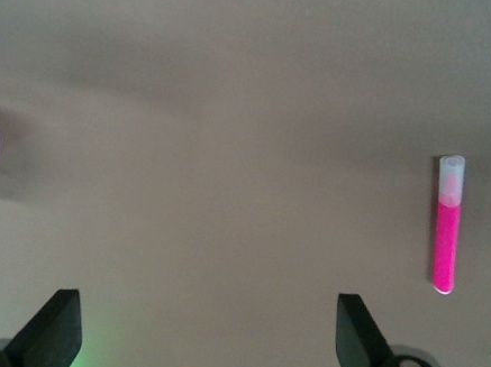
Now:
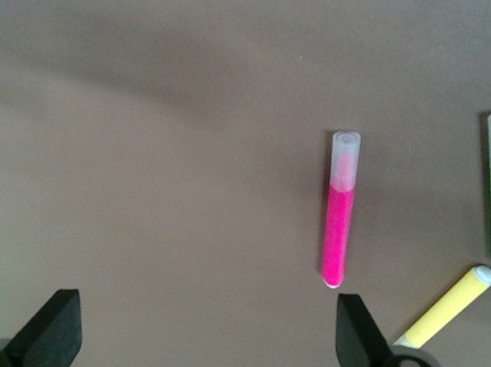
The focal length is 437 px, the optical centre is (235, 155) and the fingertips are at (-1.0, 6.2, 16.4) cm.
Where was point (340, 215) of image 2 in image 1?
[450, 228]
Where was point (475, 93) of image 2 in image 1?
out of view
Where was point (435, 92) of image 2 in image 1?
out of view
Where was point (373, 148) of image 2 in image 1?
[475, 167]
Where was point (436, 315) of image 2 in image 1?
out of view
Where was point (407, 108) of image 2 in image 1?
out of view
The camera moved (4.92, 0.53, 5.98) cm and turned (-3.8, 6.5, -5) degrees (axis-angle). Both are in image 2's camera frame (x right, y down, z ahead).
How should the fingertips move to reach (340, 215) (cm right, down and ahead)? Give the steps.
Same point in image 1: (450, 228)
Lens distortion: small
Corrected for the turn = (450, 228) rotated by (3.8, -6.5, 5) degrees = (384, 211)
Parallax in x = 384 - 340 = 44 px
Pixels from centre = 384 - 235 = 149 px
Depth = (focal length × move right - pixels from centre × move ahead) / parallax = (437 × 4.92 - 149 × 5.98) / 44 = (2150.04 - 891.02) / 44 = 1259.02 / 44 = 28.6 cm
Right of the camera = (x - centre x) × depth / focal length = (340 - 235) × 28.6 / 437 = 6.9 cm
Down from the camera = (y - centre y) × depth / focal length = (215 - 155) × 28.6 / 437 = 3.9 cm
From the fingertips = (right, down, depth) - fingertips = (6.9, 3.9, 28.6) - (-1.0, 6.2, 16.4) = (7.9, -2.3, 12.2) cm
Is that point where the fingertips would close? no
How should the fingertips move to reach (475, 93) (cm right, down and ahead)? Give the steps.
Same point in image 1: out of view, so can't triangulate
Depth by eye ≈ 22.9 cm
Right of the camera = (x - centre x) × depth / focal length = (475 - 235) × 22.9 / 437 = 12.6 cm
Down from the camera = (y - centre y) × depth / focal length = (93 - 155) × 22.9 / 437 = -3.2 cm
From the fingertips = (right, down, depth) - fingertips = (12.6, -3.2, 22.9) - (-1.0, 6.2, 16.4) = (13.6, -9.4, 6.5) cm
Is that point where the fingertips would close? no
